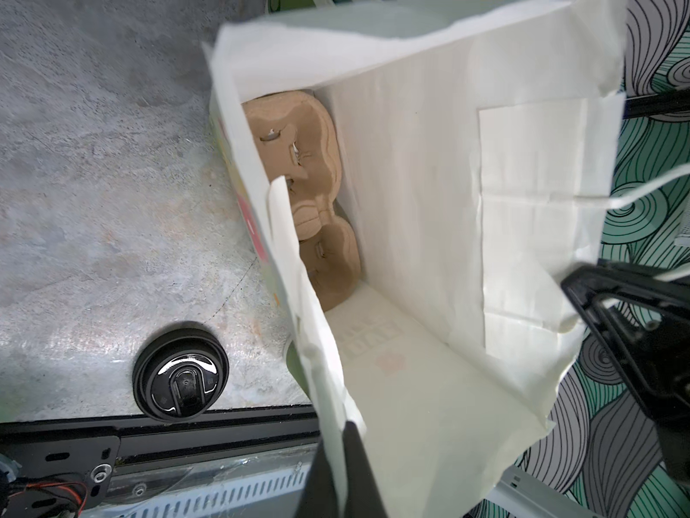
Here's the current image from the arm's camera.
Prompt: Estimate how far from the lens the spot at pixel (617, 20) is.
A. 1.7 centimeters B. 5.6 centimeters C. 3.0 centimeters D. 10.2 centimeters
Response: D.

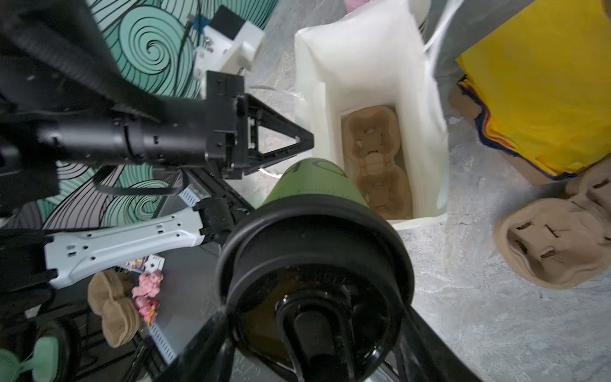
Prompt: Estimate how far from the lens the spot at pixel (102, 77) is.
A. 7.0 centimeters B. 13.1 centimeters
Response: B.

